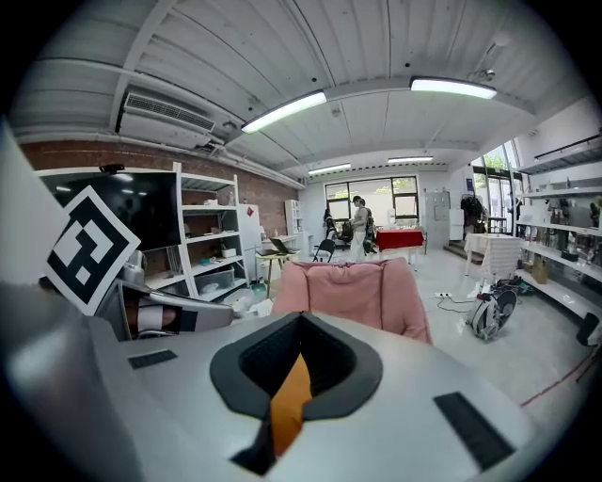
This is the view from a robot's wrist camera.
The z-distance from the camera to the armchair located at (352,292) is 61.5 cm.
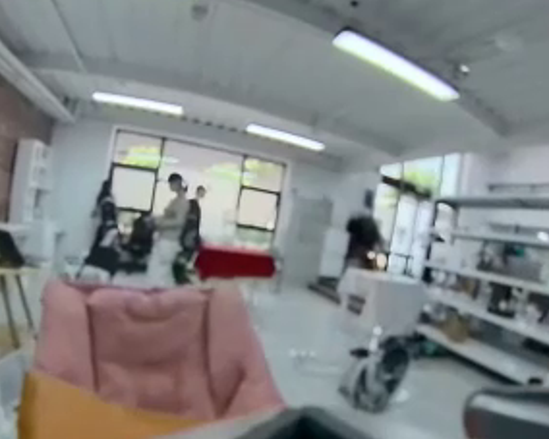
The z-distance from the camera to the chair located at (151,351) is 76.9 cm.
